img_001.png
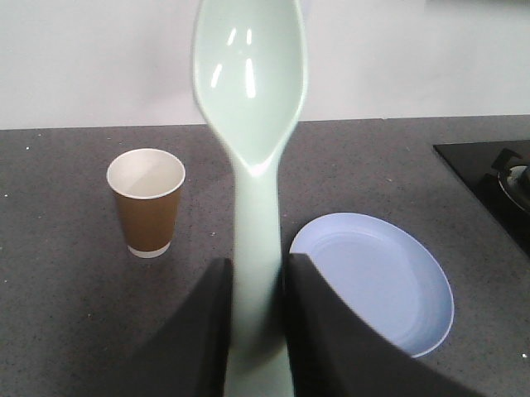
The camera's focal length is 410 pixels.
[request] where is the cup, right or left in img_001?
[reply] left
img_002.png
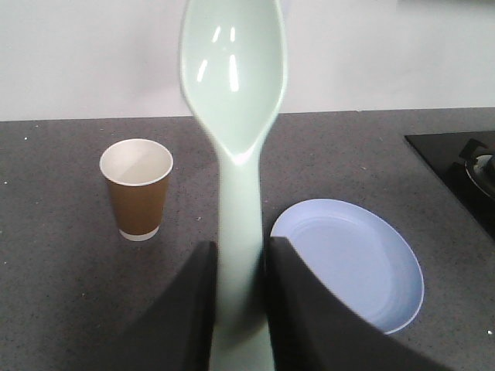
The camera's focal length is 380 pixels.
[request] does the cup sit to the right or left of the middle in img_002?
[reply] left
